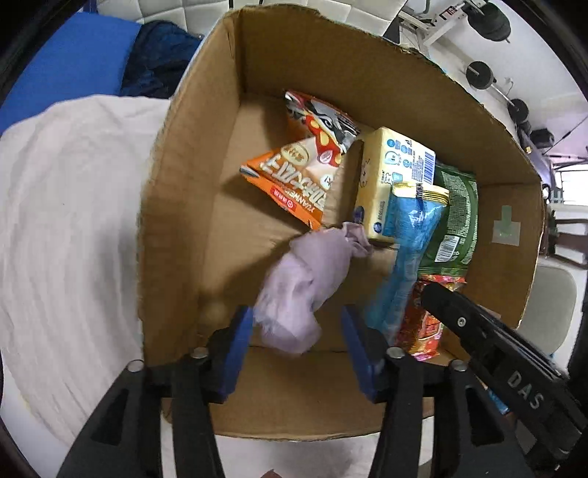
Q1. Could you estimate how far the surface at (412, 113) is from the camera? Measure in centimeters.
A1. Maybe 15.4 cm.

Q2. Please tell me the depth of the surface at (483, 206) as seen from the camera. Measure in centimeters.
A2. Close to 21.9 cm.

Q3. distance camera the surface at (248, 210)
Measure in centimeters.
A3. Depth: 18.7 cm.

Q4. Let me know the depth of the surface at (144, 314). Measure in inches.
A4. Somewhere near 3.3 in.

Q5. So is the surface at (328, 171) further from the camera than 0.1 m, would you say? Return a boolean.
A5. True

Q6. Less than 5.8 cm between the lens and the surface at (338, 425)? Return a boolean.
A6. False

